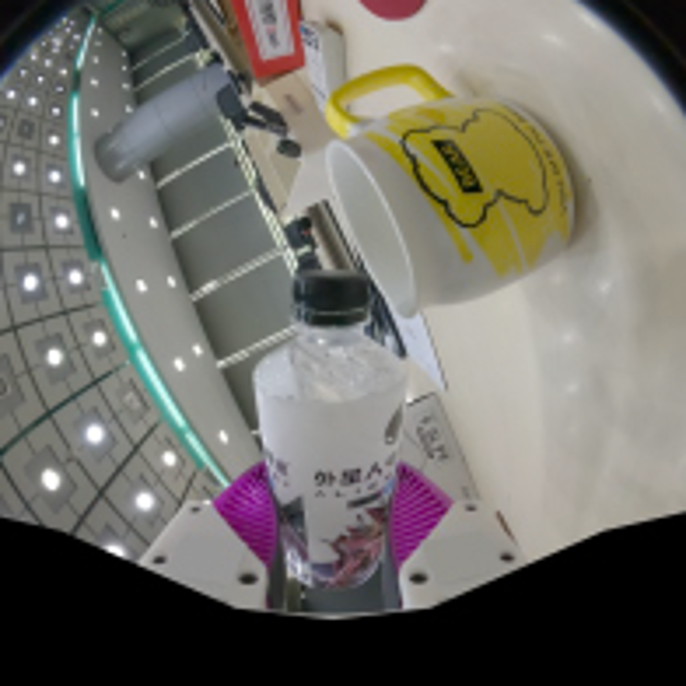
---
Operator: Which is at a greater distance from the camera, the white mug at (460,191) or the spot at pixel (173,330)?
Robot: Looks like the spot at pixel (173,330).
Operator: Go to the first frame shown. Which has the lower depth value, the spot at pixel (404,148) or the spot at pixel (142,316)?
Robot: Pretty sure it's the spot at pixel (404,148).
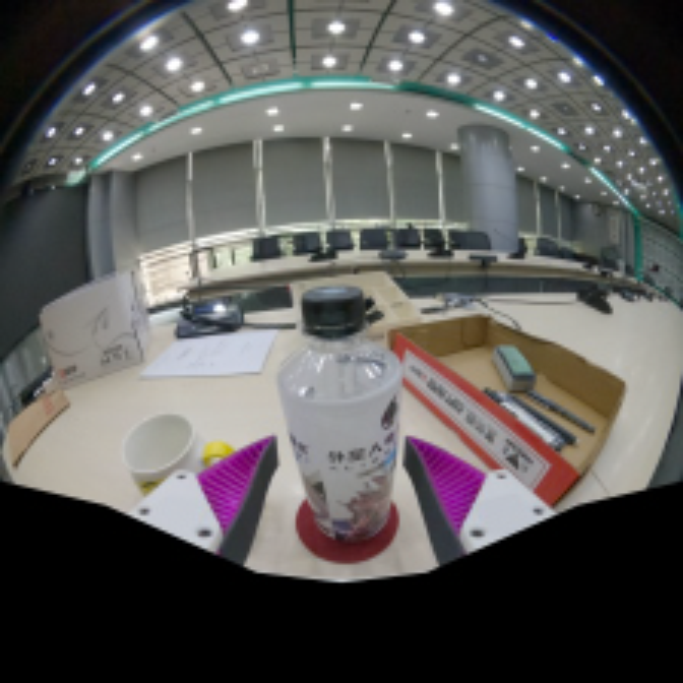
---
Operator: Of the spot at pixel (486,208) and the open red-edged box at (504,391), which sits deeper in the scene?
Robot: The spot at pixel (486,208) is more distant.
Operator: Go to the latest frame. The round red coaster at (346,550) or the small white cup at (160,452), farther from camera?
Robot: My answer is the small white cup.
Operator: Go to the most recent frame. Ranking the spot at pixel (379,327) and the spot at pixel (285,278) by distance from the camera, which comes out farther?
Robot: The spot at pixel (285,278) is more distant.
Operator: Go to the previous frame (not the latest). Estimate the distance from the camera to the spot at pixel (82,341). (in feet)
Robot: 6.8 ft, roughly.
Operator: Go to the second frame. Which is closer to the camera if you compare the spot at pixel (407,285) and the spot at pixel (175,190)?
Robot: The spot at pixel (407,285) is closest.
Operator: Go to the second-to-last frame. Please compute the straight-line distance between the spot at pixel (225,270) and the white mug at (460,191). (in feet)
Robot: They're about 18.5 ft apart.
